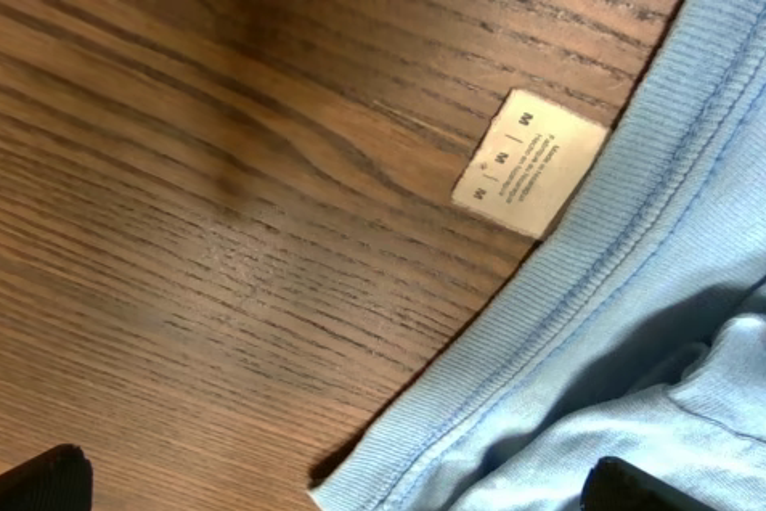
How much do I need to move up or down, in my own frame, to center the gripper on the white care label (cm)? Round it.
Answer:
5 centimeters up
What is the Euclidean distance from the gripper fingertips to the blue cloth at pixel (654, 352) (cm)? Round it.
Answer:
9 centimeters
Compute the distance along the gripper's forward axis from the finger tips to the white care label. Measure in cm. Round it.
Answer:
4 centimeters
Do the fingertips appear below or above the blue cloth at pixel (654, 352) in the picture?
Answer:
below
